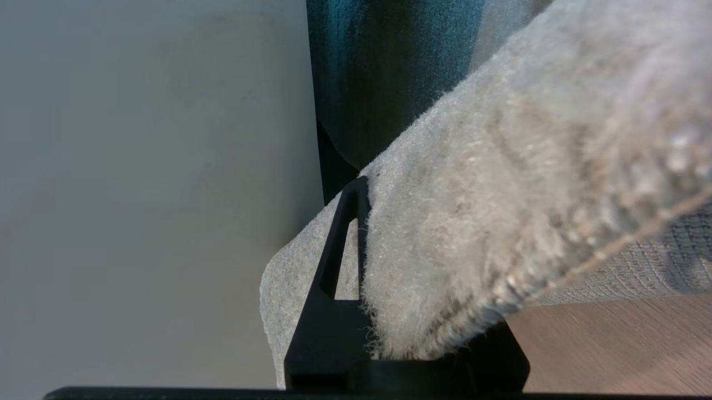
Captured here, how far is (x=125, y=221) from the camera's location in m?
0.184

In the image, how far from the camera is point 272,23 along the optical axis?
0.177 metres

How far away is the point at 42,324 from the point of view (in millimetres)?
187

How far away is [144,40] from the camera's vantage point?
0.146 meters

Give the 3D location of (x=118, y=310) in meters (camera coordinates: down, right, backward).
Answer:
(0.065, -0.144, -0.212)

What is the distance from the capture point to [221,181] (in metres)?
0.208

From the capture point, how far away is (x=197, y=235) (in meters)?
0.218

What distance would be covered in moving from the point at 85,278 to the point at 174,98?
0.109m

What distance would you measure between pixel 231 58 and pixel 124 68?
4.7cm

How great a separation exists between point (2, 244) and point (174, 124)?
3.56 inches

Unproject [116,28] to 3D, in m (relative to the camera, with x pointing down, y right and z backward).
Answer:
(-0.068, -0.095, -0.139)

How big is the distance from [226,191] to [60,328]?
0.383 ft

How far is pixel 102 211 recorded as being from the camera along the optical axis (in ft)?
0.573

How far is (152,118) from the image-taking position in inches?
6.52

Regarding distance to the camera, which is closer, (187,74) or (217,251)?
(187,74)

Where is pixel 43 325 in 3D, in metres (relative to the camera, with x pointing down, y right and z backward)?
(0.066, -0.168, -0.188)

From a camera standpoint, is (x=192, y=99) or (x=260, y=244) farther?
(x=260, y=244)

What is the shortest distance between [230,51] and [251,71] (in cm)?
1.5

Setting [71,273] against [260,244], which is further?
[260,244]

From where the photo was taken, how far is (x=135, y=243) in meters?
0.194

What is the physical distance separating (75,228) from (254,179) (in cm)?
9.3
